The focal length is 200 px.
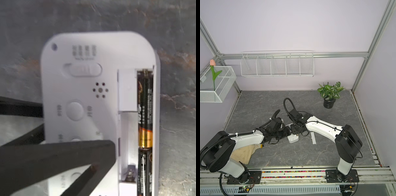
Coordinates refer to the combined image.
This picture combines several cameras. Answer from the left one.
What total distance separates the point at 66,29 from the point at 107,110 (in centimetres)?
9.0

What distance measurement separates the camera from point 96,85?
0.126 meters

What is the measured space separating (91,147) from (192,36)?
0.113 metres

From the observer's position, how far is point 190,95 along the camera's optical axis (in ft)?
0.495

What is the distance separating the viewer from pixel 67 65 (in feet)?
0.429

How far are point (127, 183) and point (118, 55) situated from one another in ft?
0.250

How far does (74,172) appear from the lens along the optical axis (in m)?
0.135

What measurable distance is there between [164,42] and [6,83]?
0.147m

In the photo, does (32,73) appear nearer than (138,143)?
No

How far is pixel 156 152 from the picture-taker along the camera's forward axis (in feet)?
0.408

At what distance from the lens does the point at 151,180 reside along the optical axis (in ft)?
0.403

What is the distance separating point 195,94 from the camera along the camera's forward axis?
15.0 cm

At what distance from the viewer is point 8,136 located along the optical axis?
211mm

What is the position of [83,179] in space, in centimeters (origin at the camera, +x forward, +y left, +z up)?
(11.1, 0.7, -4.2)

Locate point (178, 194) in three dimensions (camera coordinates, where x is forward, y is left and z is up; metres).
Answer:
(0.159, -0.070, -0.079)

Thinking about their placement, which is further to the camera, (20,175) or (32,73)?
(32,73)

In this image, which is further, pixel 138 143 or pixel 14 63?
pixel 14 63
